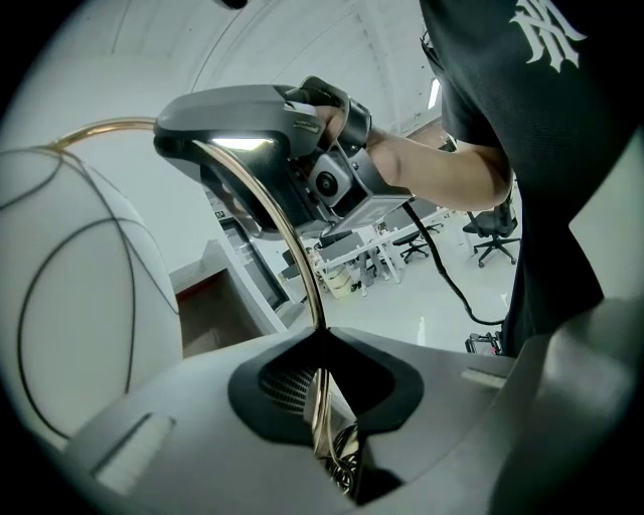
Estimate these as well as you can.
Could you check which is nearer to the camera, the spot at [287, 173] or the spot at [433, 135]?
The spot at [287, 173].
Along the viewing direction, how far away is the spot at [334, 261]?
Approx. 2.38 m.
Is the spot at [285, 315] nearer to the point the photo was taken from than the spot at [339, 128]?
No.
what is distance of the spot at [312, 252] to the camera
Approx. 2.89 m.
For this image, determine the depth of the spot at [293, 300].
Approx. 3.17 m.
